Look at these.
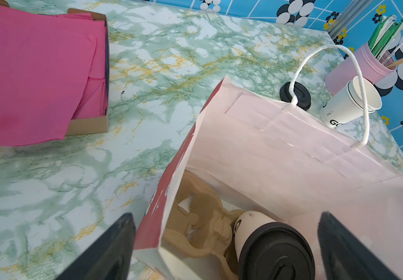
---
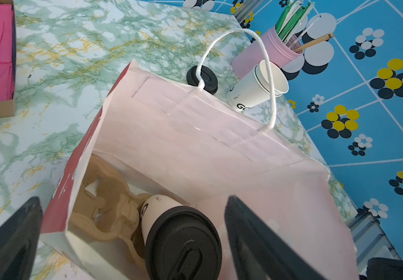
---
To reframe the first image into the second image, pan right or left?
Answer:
Right
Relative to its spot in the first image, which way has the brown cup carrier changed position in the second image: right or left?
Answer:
Left
